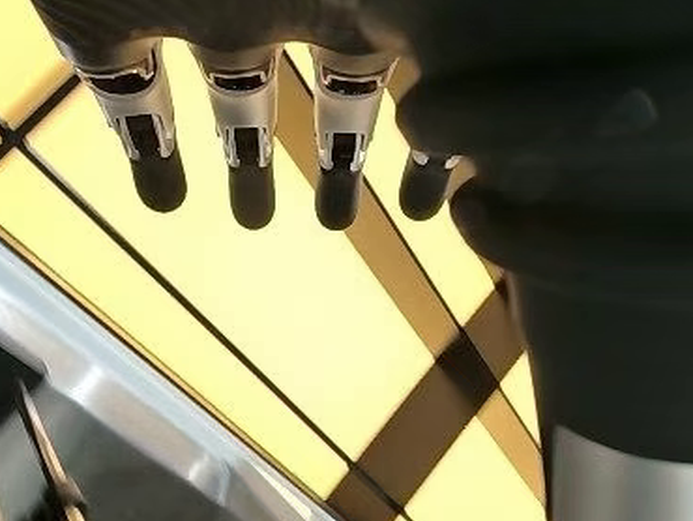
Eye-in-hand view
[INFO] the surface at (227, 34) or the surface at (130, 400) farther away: The surface at (130, 400).
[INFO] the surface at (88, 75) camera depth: 5 inches.
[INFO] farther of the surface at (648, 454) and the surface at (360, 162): The surface at (360, 162).
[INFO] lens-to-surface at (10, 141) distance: 22 inches.
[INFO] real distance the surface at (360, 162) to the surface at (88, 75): 3 inches.
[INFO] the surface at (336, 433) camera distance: 38 inches.
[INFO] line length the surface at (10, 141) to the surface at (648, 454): 24 inches.
